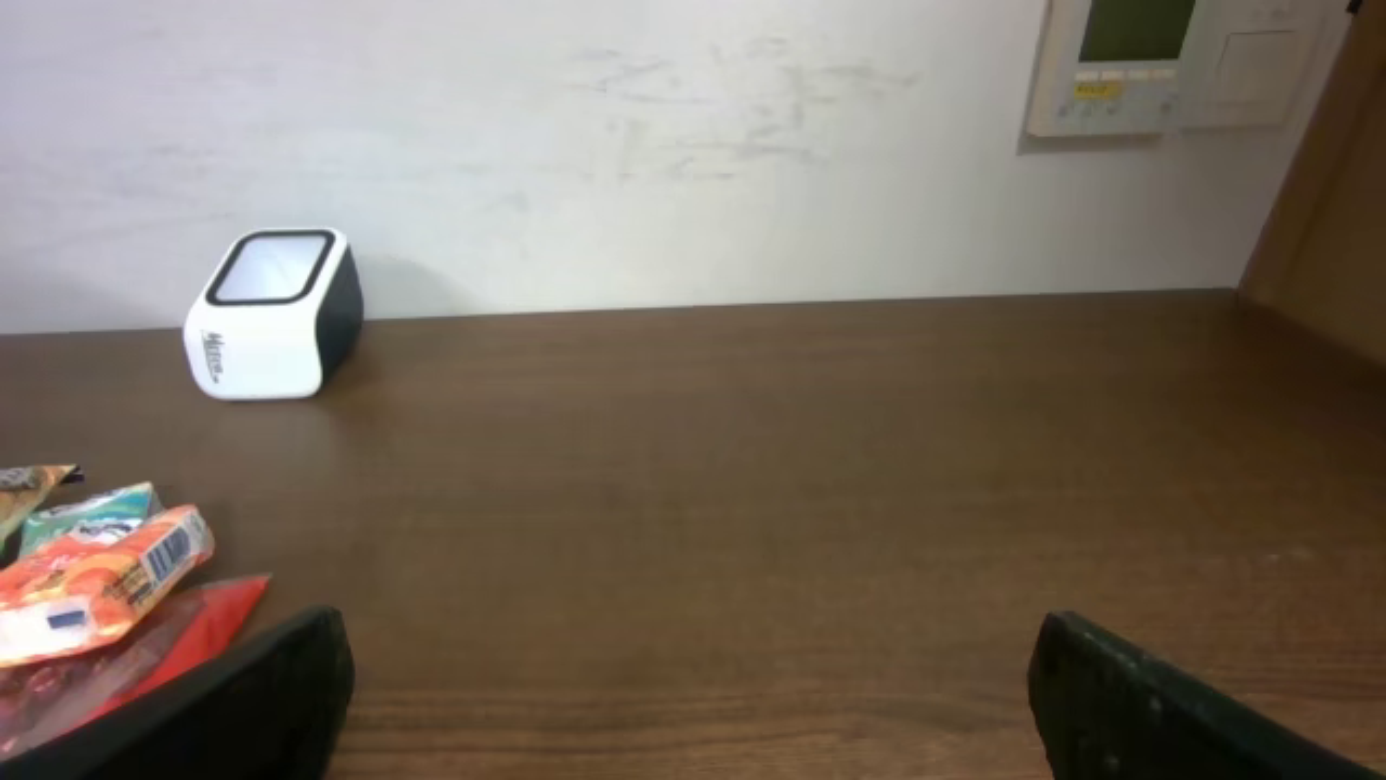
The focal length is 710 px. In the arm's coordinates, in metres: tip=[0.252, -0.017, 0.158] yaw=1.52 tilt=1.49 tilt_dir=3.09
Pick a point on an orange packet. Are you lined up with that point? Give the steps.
Orange packet: pixel (83, 586)
Where the gripper would land if lowered vertically: below the picture
Gap right in the picture ≈ -0.219 m
Gap up in the picture ≈ 0.115 m
Picture right, in the arm's axes = (cos(yaw), sin(yaw)) = (cos(1.52), sin(1.52)) = (0.051, 0.999)
Picture up, in the arm's axes = (-sin(yaw), cos(yaw)) = (-0.999, 0.051)
Move = gap right × picture right + gap up × picture up = -0.219 × (0.051, 0.999) + 0.115 × (-0.999, 0.051) = (-0.126, -0.213) m
Goal = tip + move = (0.252, -0.017) + (-0.126, -0.213) = (0.126, -0.230) m
Length of the move = √((-0.126)² + (-0.213)²) = 0.247 m
Lined up (within 0.02 m)? 0.247 ≥ 0.02, so no
